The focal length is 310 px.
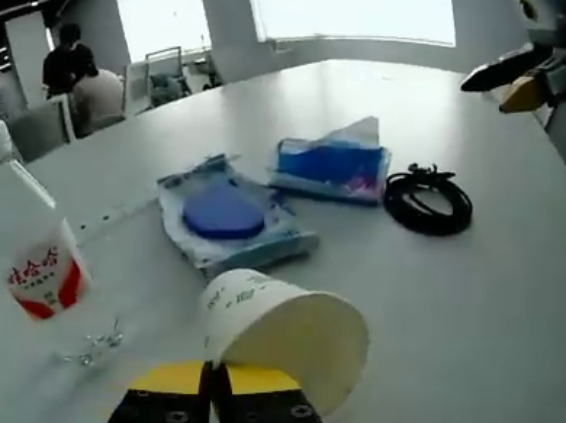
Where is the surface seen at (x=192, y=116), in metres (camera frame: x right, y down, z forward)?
(-0.226, -0.245, 0.734)

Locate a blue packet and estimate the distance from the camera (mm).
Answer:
(234,219), 294 mm

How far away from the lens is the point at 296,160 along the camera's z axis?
13.62 inches

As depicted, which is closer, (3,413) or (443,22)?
(3,413)

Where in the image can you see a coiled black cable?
[428,200]

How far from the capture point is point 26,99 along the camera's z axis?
3416 mm

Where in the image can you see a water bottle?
(29, 244)

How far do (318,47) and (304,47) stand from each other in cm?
13.3

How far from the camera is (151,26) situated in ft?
9.715

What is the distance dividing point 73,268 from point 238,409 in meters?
0.131

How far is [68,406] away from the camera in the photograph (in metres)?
0.144

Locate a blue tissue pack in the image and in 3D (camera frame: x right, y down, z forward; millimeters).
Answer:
(333, 164), at (56, -51, 333)

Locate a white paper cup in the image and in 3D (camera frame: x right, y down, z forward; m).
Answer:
(286,331), at (0.002, 0.042, 0.103)

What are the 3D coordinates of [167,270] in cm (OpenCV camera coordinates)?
(-10.4, 5.4, 26.3)

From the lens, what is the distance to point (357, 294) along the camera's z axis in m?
0.222

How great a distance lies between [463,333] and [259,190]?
25.3cm

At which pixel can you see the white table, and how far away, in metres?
(460, 315), 0.190 metres

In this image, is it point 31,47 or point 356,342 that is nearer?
point 356,342

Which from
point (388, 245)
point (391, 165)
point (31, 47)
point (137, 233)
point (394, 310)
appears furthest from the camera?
point (31, 47)

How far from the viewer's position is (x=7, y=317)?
209 mm

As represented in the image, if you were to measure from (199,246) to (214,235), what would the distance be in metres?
0.019

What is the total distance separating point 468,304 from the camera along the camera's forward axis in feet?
0.642

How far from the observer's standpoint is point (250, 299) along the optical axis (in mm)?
113
